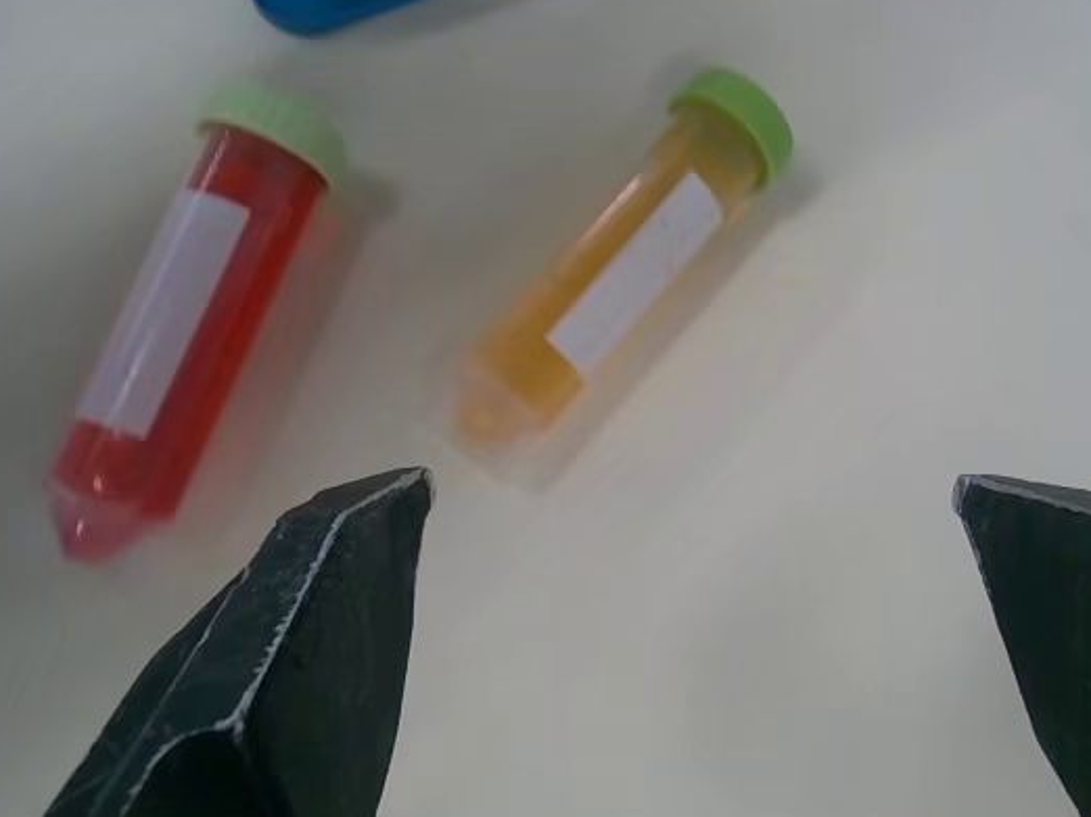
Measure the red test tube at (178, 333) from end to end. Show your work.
Physical span ~ 11.3 cm
Edges: (69, 554), (295, 99)
Apparent span = sqrt((295 - 69)**2 + (554 - 99)**2) = 508 px
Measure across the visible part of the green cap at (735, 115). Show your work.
Physical span ~ 3.1 cm
Edges: (694, 79), (786, 160)
Apparent span = sqrt((786 - 694)**2 + (160 - 79)**2) = 123 px
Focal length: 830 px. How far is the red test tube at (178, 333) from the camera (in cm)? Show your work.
Distance = focal length * physical span / apparent span = 830 * 11.3 / 508 = 18.5 cm
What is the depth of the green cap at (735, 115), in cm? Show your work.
Distance = focal length * physical span / apparent span = 830 * 3.1 / 123 = 20.9 cm
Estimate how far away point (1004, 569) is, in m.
0.091
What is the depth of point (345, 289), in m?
0.213
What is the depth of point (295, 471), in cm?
20.2
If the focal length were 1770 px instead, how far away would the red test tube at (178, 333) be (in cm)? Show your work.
Distance = focal length * physical span / apparent span = 1770 * 11.3 / 508 = 39.4 cm
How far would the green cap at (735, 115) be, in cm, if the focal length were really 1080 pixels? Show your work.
Distance = focal length * physical span / apparent span = 1080 * 3.1 / 123 = 27.2 cm
